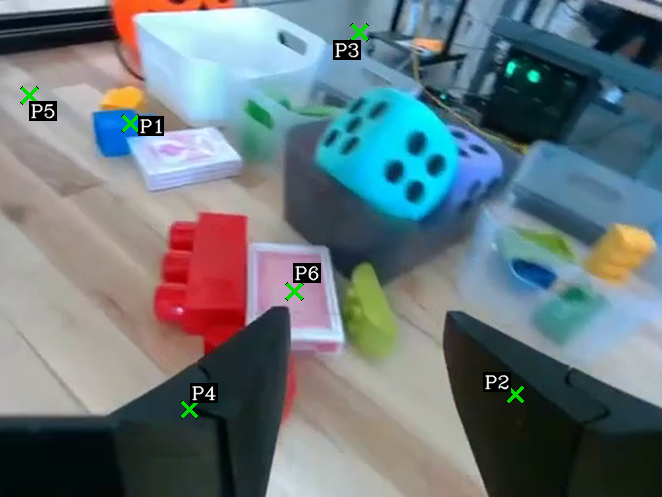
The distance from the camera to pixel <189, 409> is 2.4 inches.
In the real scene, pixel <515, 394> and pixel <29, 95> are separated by 22.6 inches, point to point.
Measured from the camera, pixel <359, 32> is 145.1 inches away.
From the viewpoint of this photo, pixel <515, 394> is 2.9 inches away.
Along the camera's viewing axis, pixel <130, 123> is 16.8 inches out.
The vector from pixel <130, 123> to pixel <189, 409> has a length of 16.9 inches.
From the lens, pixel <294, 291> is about 12.8 inches away.
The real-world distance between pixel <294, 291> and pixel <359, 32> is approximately 150.5 inches.
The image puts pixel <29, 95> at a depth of 18.9 inches.
